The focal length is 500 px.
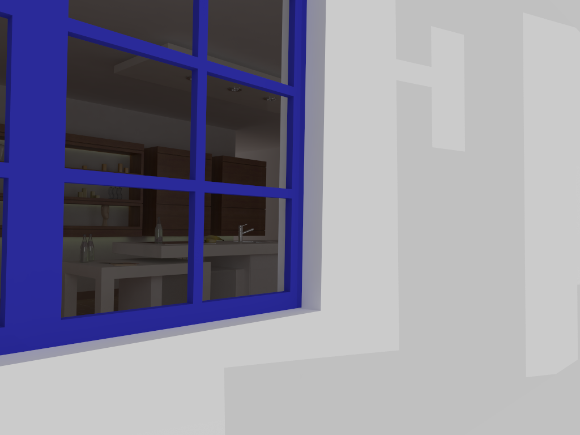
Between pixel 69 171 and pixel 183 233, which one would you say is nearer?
pixel 69 171

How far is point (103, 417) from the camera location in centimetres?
110

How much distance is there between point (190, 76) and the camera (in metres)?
4.68

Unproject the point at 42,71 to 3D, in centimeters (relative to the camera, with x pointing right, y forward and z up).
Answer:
(-53, 108, 31)

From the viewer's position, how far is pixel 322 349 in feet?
5.36

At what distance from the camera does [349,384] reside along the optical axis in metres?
1.74

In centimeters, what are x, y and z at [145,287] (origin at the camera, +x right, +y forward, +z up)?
(-120, 417, -58)

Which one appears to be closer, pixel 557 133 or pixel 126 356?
pixel 126 356

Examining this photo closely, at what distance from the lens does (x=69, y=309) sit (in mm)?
4173

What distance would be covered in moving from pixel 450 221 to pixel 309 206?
910 millimetres

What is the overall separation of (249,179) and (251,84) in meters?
6.35

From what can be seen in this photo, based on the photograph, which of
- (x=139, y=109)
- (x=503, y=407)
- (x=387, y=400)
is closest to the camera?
(x=387, y=400)

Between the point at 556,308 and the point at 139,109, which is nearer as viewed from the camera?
the point at 556,308

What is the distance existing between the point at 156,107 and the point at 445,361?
5415 mm

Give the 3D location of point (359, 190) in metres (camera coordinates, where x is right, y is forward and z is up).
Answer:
(0.25, 1.78, 0.10)

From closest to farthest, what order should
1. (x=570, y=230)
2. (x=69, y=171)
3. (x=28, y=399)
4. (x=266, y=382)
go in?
1. (x=28, y=399)
2. (x=69, y=171)
3. (x=266, y=382)
4. (x=570, y=230)

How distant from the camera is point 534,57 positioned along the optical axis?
122 inches

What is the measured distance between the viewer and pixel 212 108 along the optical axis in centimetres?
661

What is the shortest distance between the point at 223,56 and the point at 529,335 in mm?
3341

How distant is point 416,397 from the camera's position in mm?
2072

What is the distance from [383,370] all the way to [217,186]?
984 mm

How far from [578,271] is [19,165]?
396 centimetres

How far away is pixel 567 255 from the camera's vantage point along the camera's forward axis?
3.62m
